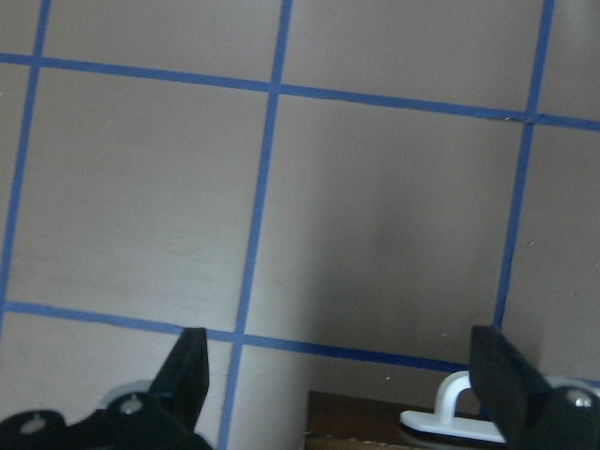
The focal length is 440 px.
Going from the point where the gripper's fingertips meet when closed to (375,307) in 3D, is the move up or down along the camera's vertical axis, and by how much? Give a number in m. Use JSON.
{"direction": "down", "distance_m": 0.041}

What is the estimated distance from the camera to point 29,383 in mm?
426

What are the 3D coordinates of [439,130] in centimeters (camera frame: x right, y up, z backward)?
(12.5, 8.9, -41.7)

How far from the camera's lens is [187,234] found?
1.388ft

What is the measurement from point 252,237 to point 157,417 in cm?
32.9

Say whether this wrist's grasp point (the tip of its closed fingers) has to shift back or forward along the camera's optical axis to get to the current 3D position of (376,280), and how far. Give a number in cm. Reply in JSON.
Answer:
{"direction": "forward", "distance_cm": 25.7}

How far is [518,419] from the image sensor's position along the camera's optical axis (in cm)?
10.8

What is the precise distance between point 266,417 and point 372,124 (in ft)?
0.98

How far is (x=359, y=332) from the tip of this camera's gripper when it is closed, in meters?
0.27

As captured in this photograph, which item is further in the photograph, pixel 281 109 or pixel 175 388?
pixel 281 109

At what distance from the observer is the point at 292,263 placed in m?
0.42

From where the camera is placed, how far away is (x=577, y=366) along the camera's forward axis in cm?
40.8

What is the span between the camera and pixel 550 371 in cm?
40.9

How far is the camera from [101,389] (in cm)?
42.3

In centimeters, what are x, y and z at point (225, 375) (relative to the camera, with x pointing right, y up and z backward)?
(-7.8, -14.5, -41.9)

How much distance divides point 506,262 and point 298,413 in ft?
0.80

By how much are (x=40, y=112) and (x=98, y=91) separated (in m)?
0.06

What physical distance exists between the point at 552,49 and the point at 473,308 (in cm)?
25.7

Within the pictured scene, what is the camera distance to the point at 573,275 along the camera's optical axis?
410mm

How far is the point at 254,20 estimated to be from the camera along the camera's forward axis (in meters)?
0.42

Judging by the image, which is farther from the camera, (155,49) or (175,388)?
(155,49)

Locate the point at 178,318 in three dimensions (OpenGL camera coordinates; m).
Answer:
(-0.124, -0.091, -0.422)

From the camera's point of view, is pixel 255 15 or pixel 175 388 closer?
pixel 175 388

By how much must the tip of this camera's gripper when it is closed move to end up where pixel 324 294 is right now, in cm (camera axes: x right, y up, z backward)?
(0.5, -2.9, -25.8)

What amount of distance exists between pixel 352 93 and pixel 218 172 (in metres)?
0.15
